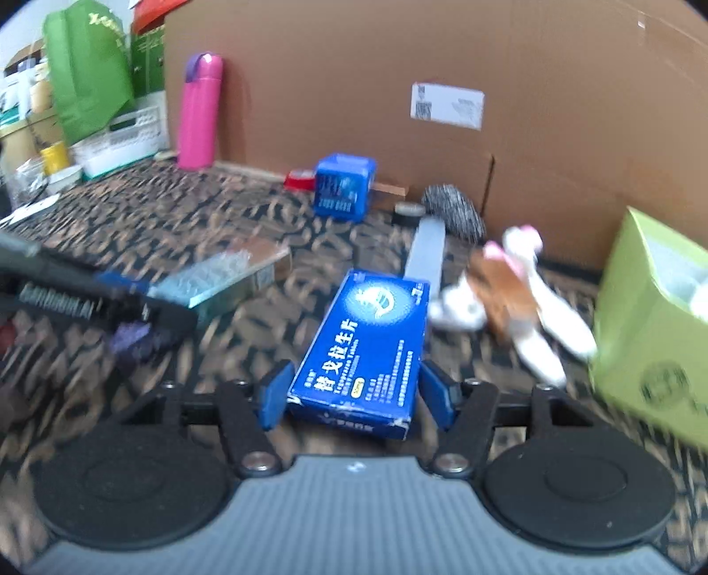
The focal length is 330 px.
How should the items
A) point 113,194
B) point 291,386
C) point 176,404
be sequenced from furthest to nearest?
point 113,194 → point 291,386 → point 176,404

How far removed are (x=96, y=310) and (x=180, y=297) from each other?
8.0 cm

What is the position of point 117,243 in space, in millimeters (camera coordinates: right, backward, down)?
(-247, -277, -45)

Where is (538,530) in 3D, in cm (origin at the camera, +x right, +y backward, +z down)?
(2.8, -3.4, 3.8)

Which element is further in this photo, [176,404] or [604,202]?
[604,202]

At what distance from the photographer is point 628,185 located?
0.234 m

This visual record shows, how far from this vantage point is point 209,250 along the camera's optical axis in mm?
276

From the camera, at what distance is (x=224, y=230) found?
30.9cm

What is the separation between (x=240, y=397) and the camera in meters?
0.083

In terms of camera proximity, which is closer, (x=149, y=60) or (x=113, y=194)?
(x=113, y=194)

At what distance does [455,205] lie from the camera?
1.060ft

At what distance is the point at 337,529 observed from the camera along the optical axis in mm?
41

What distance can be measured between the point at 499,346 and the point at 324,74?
36.6 cm

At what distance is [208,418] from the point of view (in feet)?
0.269

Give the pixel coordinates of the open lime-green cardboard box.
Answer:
[641,345]

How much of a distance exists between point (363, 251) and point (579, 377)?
0.206 meters

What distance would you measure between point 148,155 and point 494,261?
76.2 cm

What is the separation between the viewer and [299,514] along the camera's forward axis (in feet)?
0.143
